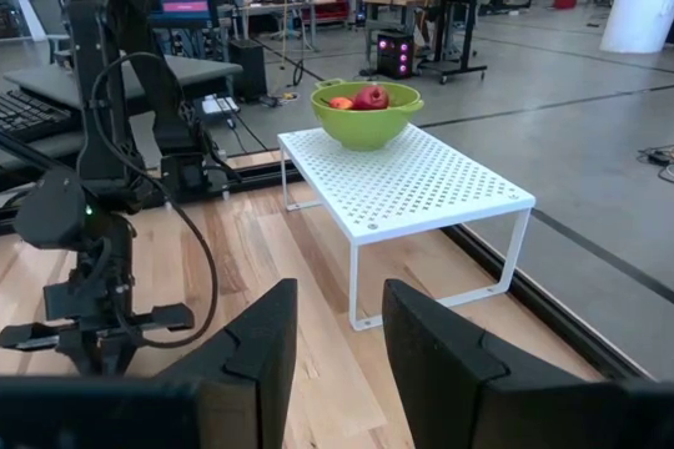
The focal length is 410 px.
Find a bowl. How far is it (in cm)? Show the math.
Position in the image: (365, 130)
Opposite edges: (315, 112), (409, 119)
Size in the image = sqrt((409 - 315)^2 + (119 - 112)^2) = 94 px
Real size ≈ 12.5 cm
Distance = focal length * real size / size in the image = 410 * 12.5 / 94 = 54.5 cm
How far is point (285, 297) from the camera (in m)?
0.090
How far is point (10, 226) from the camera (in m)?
0.693
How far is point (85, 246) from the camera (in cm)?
38.2
